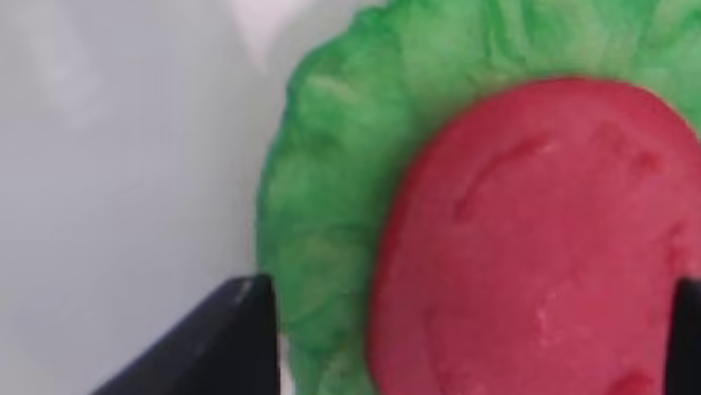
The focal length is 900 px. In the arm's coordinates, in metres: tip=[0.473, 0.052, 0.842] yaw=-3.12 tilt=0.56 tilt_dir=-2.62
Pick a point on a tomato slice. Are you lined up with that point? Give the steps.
Tomato slice: pixel (550, 218)
Going straight down, the gripper lands at: (394, 266)
Offset right in the picture ~ 0.027 m
Offset up in the picture ~ 0.005 m
Picture right, in the arm's axes = (cos(yaw), sin(yaw)) = (cos(-3.12), sin(-3.12)) = (-1.000, -0.022)
Picture up, in the arm's axes = (-sin(yaw), cos(yaw)) = (0.022, -1.000)
Move = offset right * picture right + offset up * picture up = 0.027 * (-1.000, -0.022) + 0.005 * (0.022, -1.000) = (-0.027, -0.006) m
New position = tip + move = (0.473, 0.052) + (-0.027, -0.006) = (0.446, 0.046) m
Distance to move = sqrt((-0.027)**2 + (-0.006)**2) = 0.028 m
Lined up (within 0.02 m)? 0.028 >= 0.02, so no
